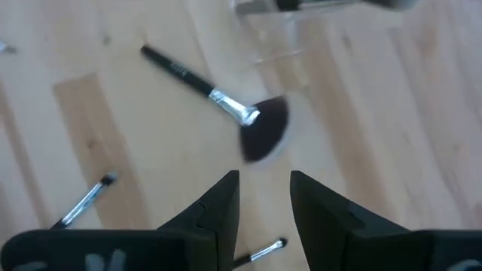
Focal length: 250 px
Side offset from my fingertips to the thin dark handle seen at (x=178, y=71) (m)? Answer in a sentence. It's 0.067 m to the left.
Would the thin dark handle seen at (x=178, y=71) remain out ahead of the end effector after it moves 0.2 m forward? No.
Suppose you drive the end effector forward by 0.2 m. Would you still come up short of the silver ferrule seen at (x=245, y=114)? No.
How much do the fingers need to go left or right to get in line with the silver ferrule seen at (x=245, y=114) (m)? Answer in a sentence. I'd say 0.008 m to the left.
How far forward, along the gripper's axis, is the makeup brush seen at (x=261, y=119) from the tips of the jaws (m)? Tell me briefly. Estimated 0.129 m.
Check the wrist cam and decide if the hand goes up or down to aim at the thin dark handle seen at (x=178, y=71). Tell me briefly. Up, in the camera frame.
